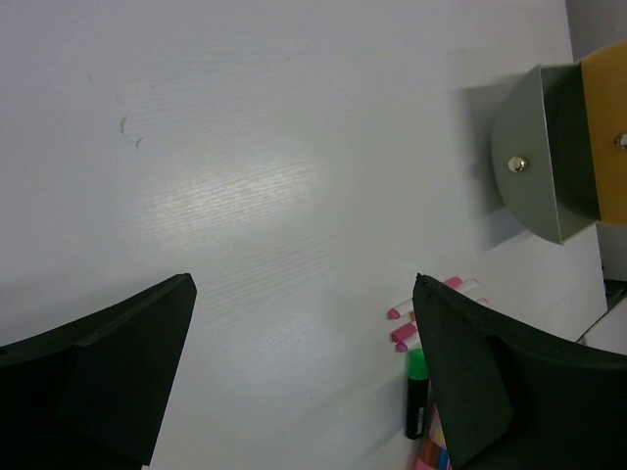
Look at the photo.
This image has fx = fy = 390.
closer: the surface at (480, 416) or the surface at (181, 229): surface at (480, 416)
the surface at (507, 285) depth (metres): 0.563
closer one (the surface at (149, 65), the surface at (485, 43)): surface at (149, 65)
the surface at (210, 173) distance from viewpoint (metres): 0.327
distance camera to the surface at (110, 189) (metres): 0.286
